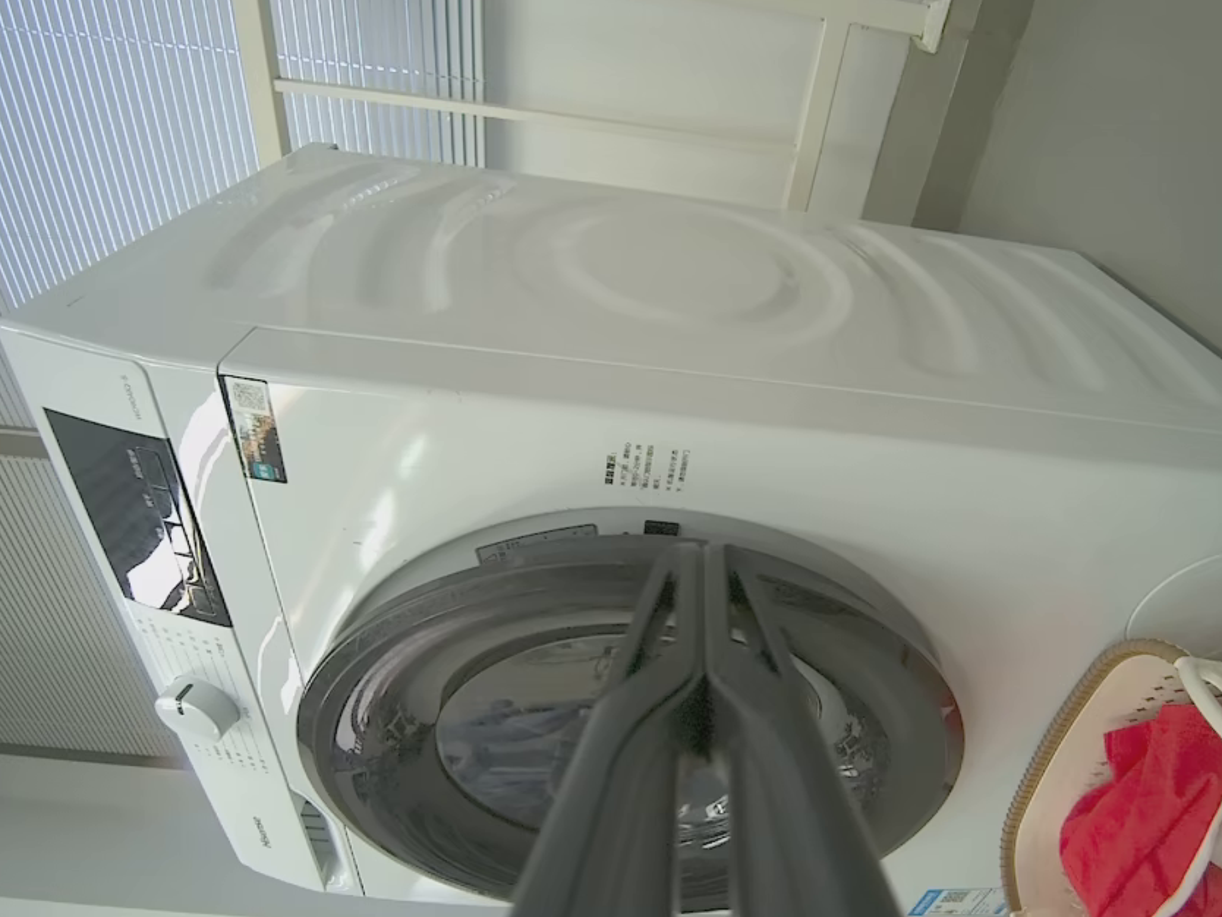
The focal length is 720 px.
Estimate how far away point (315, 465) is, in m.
0.413
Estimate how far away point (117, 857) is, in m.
2.051
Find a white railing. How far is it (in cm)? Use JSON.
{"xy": [834, 0], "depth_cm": 102.1}
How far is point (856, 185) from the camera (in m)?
1.231
